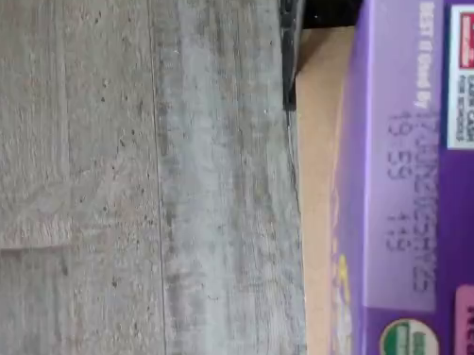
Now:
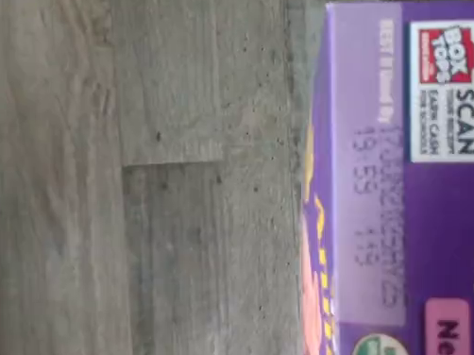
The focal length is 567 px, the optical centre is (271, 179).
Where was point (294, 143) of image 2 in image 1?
[166, 221]
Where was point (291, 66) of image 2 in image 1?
[163, 121]
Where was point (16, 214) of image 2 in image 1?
out of view
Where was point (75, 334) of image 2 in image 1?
out of view
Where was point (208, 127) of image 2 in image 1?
[52, 201]
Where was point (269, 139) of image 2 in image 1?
[134, 216]
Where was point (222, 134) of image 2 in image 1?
[71, 210]
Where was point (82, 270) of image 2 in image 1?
out of view
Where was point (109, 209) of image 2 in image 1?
out of view
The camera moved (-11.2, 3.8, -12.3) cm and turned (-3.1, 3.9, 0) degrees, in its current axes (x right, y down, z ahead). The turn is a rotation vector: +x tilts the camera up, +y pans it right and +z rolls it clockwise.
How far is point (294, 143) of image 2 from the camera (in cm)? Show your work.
Match in image 1: (166, 221)
Lens distortion: small
Corrected for the turn = (166, 221) rotated by (3.1, -3.9, 0) degrees = (126, 191)
Disparity in x = 126 − 294 = -168 px
Pixels from centre = 126 − 271 = -145 px
Depth = (focal length × move right − pixels from centre × move ahead) ÷ disparity = (567 × (-11.2) − (-145) × (-12.3)) ÷ (-168) = (-6350.4 − 1783.5) ÷ (-168) = -8133.9 ÷ (-168) = 48.4 cm
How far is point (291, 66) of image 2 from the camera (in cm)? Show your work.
Match in image 1: (163, 121)
Lens distortion: small
Corrected for the turn = (163, 121) rotated by (3.1, -3.9, 0) degrees = (121, 89)
Disparity in x = 121 − 291 = -170 px
Pixels from centre = 121 − 271 = -150 px
Depth = (focal length × move right − pixels from centre × move ahead) ÷ disparity = (567 × (-11.2) − (-150) × (-12.3)) ÷ (-170) = (-6350.4 − 1845) ÷ (-170) = -8195.4 ÷ (-170) = 48.2 cm
